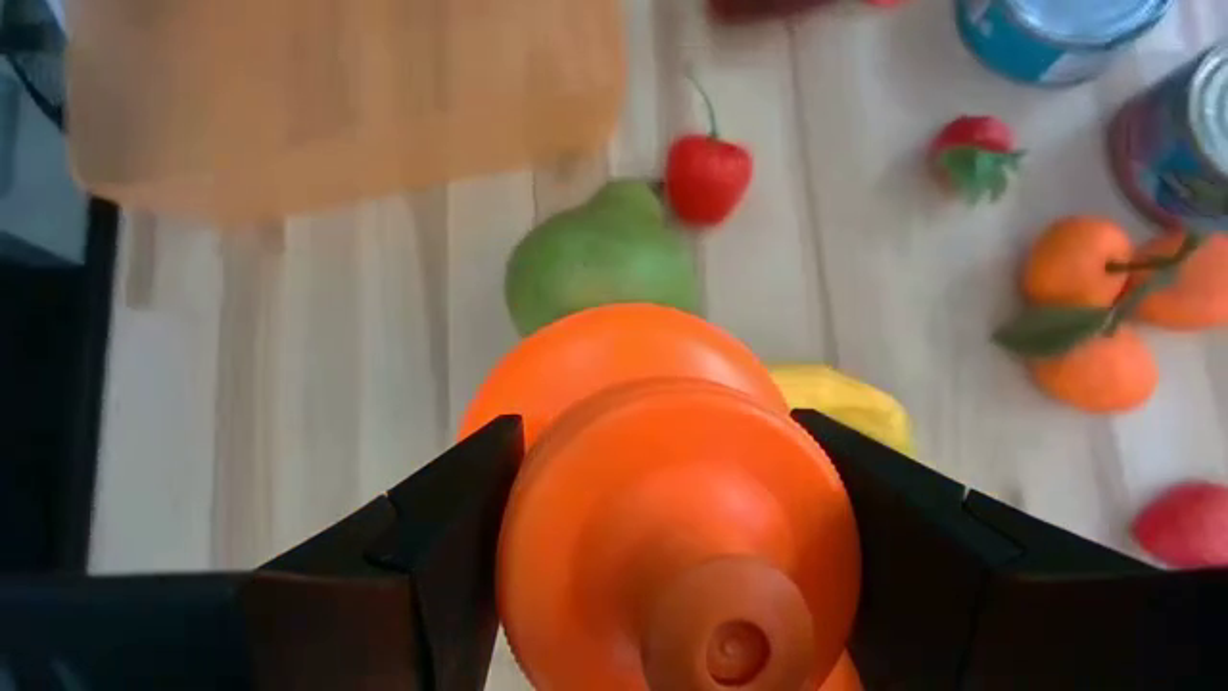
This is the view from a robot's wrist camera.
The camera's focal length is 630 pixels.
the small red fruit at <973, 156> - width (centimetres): 3.6
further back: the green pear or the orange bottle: green pear
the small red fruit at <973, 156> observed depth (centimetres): 27.8
